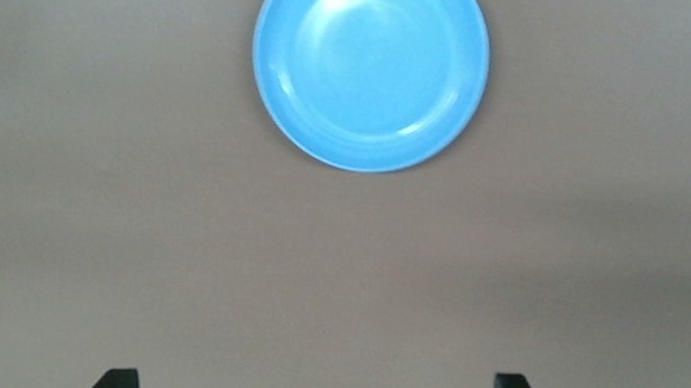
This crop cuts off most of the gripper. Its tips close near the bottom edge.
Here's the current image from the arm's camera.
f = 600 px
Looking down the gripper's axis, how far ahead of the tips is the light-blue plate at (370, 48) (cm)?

38.1 centimeters

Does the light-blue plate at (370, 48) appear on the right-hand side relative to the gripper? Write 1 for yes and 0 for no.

1

